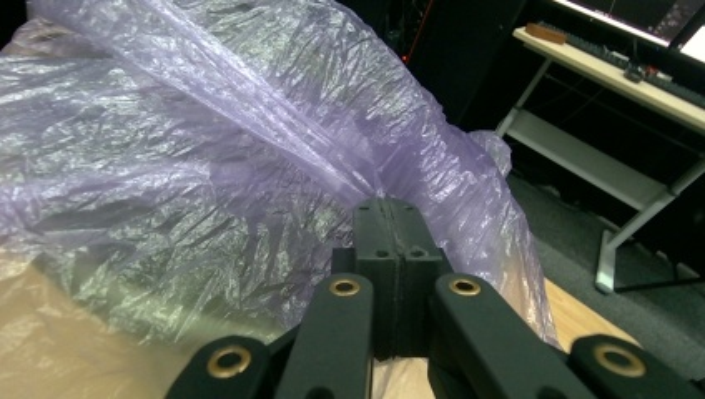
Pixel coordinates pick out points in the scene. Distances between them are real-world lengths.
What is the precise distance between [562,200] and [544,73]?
745 mm

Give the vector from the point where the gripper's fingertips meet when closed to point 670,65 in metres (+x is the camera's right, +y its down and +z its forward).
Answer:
(1.264, -0.540, 1.321)

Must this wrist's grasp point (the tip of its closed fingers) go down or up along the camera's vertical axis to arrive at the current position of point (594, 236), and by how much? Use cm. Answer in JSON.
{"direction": "down", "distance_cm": 18.5}

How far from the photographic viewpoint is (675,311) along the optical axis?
1574 millimetres

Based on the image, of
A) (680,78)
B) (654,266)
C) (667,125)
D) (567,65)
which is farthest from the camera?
(654,266)

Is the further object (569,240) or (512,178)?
(512,178)

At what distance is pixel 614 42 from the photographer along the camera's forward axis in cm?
147.9

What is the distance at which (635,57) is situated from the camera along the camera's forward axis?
1443 mm

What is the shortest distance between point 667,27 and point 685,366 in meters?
1.292

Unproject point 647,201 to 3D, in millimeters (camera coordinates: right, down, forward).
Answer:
(1363, 12, 1652)

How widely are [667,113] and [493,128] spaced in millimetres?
798

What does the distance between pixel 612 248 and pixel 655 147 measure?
1.649 feet

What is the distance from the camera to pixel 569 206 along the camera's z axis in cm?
199.2

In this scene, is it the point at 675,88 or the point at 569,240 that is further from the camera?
the point at 569,240

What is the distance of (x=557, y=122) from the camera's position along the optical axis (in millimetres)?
1834

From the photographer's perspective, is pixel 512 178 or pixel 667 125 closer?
pixel 667 125

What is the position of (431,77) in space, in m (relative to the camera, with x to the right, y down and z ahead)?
(0.421, -0.645, 1.903)

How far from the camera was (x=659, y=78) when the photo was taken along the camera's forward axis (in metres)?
1.373

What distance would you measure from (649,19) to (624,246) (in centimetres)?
107.0

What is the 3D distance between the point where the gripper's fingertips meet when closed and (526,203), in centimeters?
198.5

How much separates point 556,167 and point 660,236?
0.585 metres

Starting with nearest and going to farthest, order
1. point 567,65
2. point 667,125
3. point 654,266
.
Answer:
1. point 567,65
2. point 667,125
3. point 654,266

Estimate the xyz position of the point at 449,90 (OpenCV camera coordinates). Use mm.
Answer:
(485, -539, 1786)

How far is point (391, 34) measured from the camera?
1.866 metres

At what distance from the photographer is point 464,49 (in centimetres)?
166.5

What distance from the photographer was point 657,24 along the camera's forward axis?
1397 millimetres
